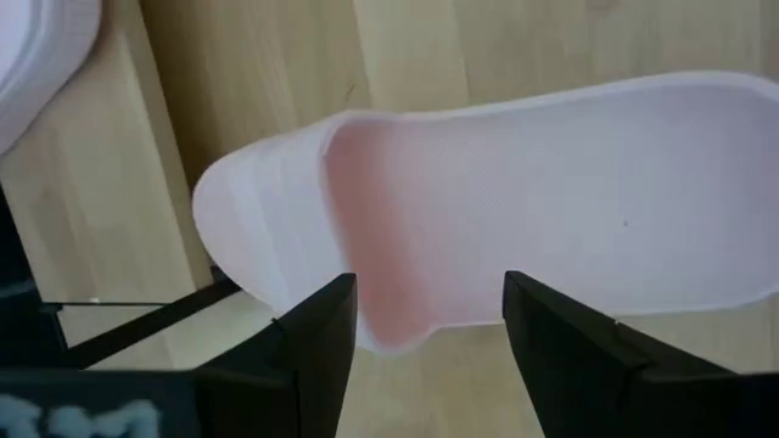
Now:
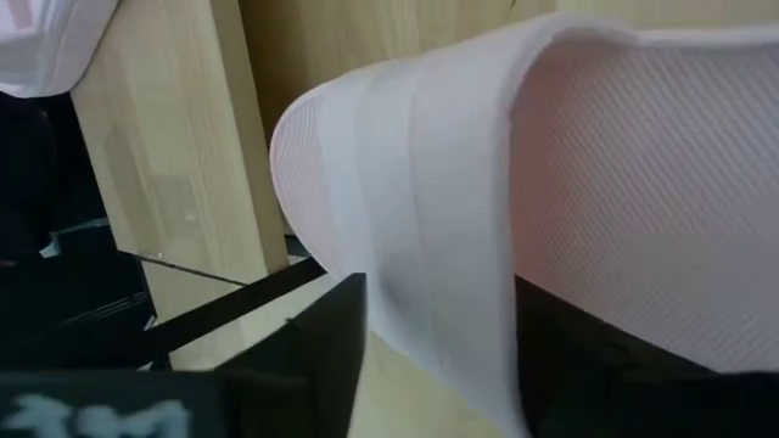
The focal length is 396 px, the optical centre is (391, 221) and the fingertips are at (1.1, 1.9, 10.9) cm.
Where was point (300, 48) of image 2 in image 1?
[212, 120]
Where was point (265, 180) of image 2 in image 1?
[190, 223]
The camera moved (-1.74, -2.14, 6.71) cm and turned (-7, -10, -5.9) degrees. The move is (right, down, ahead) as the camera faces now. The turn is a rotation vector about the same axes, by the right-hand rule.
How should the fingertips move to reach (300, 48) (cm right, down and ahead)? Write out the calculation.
Match in image 1: (212, 120)
Lens distortion: small
With the camera's turn undone = (212, 120) rotated by (7, 10, 5.9) degrees = (298, 60)
Parallax in y = 60 - 48 = 12 px
Pixels from centre = 60 - 221 = -161 px
Depth = (focal length × move down - pixels from centre × move ahead) / parallax = (396 × (-2.14) - (-161) × 6.71) / 12 = (-847.44 - (-1080.31)) / 12 = 232.87 / 12 = 19.4 cm
Right of the camera = (x - centre x) × depth / focal length = (300 - 391) × 19.4 / 396 = -4.5 cm
Down from the camera = (y - centre y) × depth / focal length = (48 - 221) × 19.4 / 396 = -8.5 cm
From the fingertips = (right, down, depth) - fingertips = (-4.5, -8.5, 19.4) - (1.1, 1.9, 10.9) = (-5.6, -10.4, 8.5) cm
Between the fingers? no
